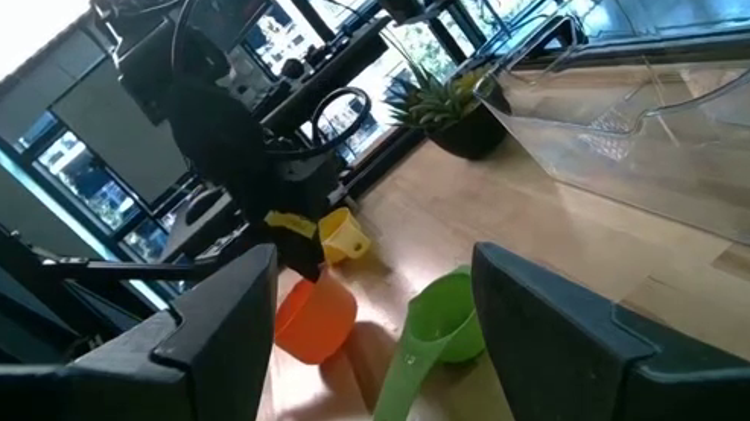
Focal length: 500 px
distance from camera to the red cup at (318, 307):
45.6 cm.
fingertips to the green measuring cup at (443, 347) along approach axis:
17.1 cm.
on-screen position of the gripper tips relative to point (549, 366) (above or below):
Above.
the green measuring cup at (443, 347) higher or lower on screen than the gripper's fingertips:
Lower.
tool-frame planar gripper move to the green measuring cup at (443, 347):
6.2 cm to the right / 16.3 cm down.
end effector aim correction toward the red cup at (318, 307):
2.5 cm to the left / 21.5 cm down.
